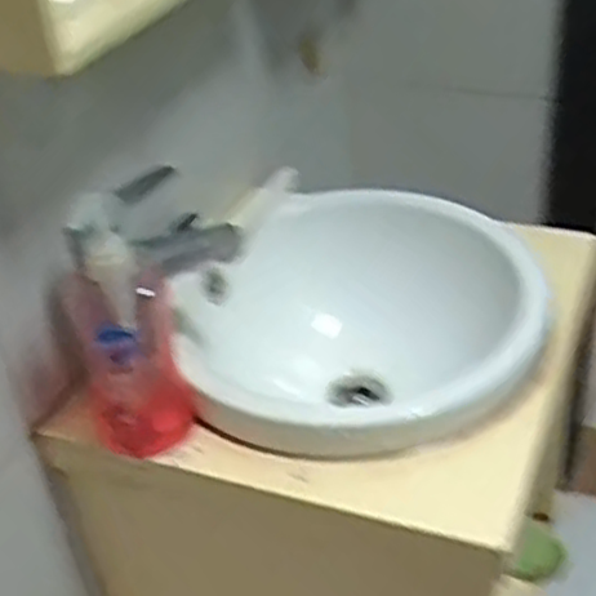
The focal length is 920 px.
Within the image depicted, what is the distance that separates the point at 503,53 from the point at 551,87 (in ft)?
0.260

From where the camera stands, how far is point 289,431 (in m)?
0.778

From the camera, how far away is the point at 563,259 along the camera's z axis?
1047mm

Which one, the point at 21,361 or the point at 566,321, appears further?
the point at 566,321

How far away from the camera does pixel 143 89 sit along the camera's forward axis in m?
1.337

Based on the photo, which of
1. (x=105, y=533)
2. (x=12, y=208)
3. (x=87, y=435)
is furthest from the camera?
(x=105, y=533)

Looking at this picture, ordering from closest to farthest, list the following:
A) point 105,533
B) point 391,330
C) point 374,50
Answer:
point 105,533, point 391,330, point 374,50

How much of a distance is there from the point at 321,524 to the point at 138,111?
2.659ft

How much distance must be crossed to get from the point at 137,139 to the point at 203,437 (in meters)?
0.715

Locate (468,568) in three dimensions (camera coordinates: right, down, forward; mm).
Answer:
(136, 216, 723)

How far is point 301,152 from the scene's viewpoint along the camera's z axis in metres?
1.273

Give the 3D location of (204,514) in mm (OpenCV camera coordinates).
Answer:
(-84, 195, 832)

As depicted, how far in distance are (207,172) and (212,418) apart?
648 mm

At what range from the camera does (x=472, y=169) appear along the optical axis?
1.414 m

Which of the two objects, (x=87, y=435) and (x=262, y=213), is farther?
(x=262, y=213)

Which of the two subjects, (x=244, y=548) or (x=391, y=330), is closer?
(x=244, y=548)

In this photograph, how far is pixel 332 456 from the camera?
768 mm

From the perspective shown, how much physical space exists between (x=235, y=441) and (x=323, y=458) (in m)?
0.082

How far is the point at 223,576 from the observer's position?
894 mm

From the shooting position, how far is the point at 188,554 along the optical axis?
2.928 ft

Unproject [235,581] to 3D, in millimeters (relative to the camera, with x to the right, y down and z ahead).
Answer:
(-61, 276, 896)

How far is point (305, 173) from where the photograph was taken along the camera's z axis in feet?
4.271

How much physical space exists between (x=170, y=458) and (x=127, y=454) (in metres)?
0.040
